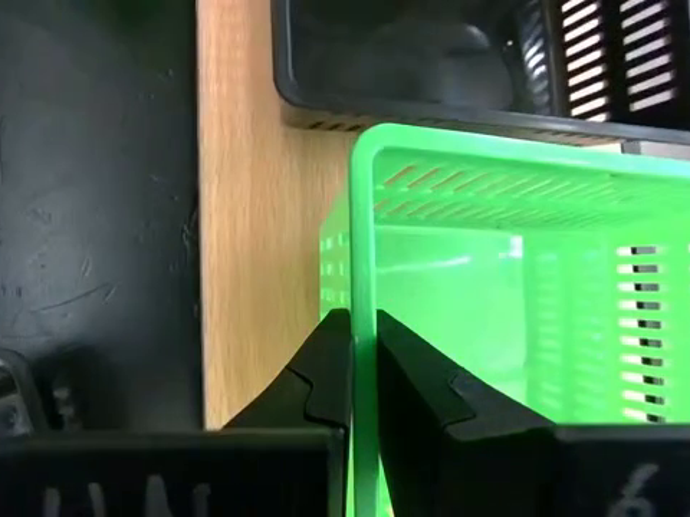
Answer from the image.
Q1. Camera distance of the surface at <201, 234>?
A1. Approximately 16.0 cm

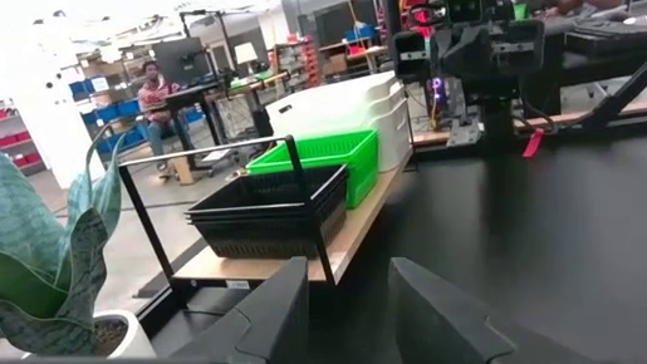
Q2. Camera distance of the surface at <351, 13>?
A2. Approximately 402.0 cm

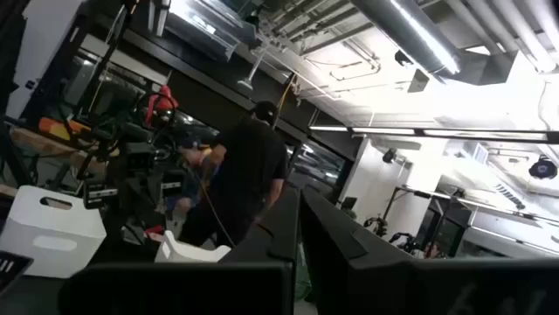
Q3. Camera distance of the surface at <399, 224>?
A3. Approximately 452.0 cm

